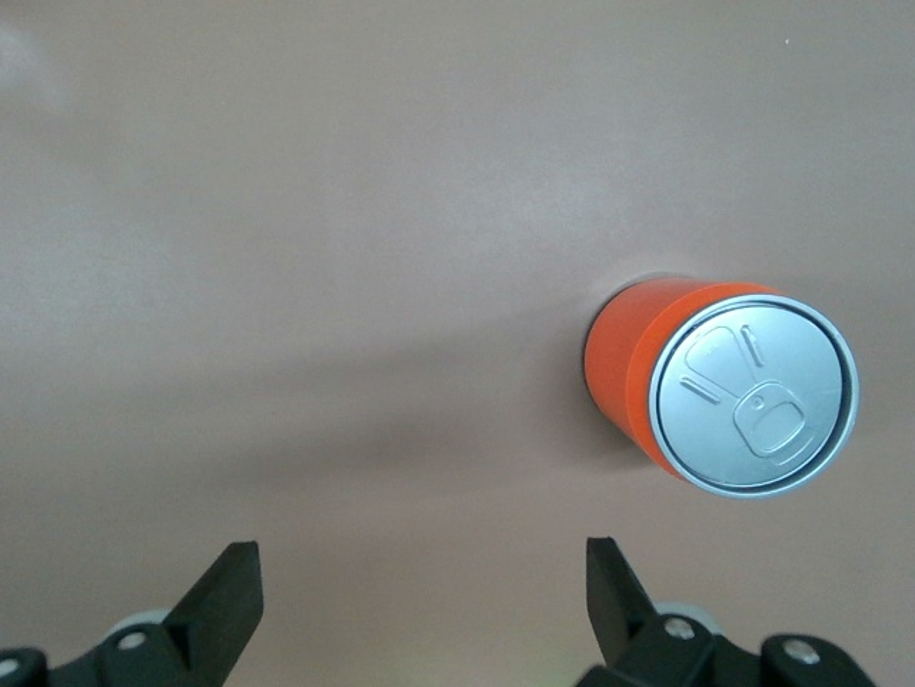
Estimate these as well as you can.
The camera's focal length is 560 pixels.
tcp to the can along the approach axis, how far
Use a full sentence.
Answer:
Counting only the direction the gripper points, the can is ahead of the jaw tips by 27.0 cm.
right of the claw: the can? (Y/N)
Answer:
Y
